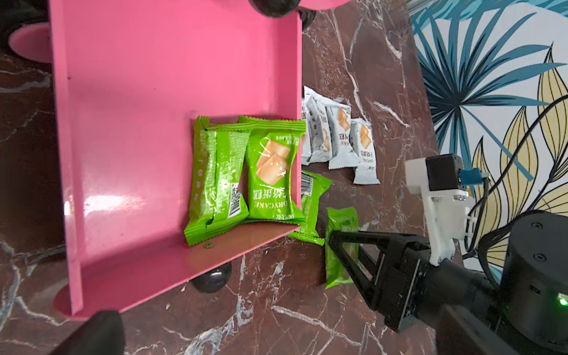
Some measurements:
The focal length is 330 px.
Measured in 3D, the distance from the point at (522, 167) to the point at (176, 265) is 0.699 m.
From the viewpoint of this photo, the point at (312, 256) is 0.373 m away.
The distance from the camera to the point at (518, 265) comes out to 0.220 m.
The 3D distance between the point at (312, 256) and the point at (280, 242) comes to 0.048 m.
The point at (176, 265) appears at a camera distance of 0.209 m.
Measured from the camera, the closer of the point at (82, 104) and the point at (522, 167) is the point at (82, 104).
